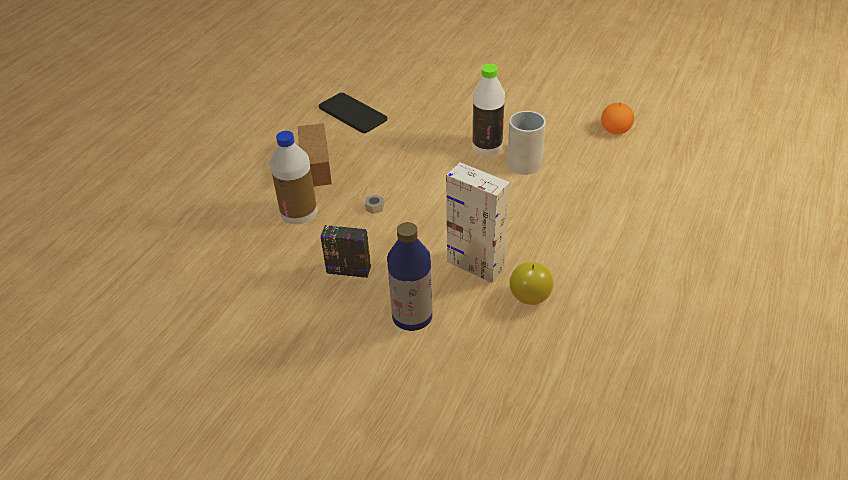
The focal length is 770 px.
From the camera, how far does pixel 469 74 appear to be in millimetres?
1776

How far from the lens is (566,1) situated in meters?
2.025

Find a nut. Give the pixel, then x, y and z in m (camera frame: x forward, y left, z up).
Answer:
[374, 204], at (1.424, 0.091, 0.065)

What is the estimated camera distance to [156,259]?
1.360 m

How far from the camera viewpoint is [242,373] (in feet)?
3.845

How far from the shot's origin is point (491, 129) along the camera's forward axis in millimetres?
1508

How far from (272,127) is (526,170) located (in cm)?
55.1

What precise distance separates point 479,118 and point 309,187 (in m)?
0.362

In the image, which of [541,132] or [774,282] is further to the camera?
[541,132]

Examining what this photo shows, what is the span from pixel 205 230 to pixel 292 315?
0.280 metres

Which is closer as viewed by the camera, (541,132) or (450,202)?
(450,202)

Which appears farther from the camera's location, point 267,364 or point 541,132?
point 541,132

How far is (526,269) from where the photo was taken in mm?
1225

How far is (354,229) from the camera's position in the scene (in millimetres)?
1269

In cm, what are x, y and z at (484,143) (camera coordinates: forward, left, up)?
(153.2, -12.0, 19.1)

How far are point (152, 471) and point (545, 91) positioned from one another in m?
1.122

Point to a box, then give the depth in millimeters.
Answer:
(346,251), 1275 millimeters

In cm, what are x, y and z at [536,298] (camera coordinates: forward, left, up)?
(122.0, -17.7, -9.2)

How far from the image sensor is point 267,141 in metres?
1.608
